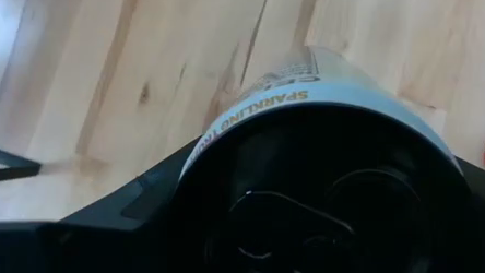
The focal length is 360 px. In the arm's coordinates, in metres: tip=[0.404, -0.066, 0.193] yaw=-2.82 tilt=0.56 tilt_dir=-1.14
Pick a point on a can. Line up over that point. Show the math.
Can: at (321, 196)
Spot straight below the gripper: (307, 149)
Offset right in the picture ~ 0.002 m
Offset up in the picture ~ -0.010 m
Picture right, in the arm's axes = (cos(yaw), sin(yaw)) = (cos(-2.82), sin(-2.82)) = (-0.949, -0.316)
Picture up, in the arm's axes = (-sin(yaw), cos(yaw)) = (0.316, -0.949)
Move = offset right * picture right + offset up * picture up = 0.002 * (-0.949, -0.316) + (-0.010) * (0.316, -0.949) = (-0.005, 0.009) m
Target = tip + move = (0.404, -0.066) + (-0.005, 0.009) = (0.399, -0.057) m
Distance to move = sqrt((-0.005)**2 + 0.009**2) = 0.010 m
Lined up to begin with (within 0.02 m)? 0.010 < 0.02, so yes
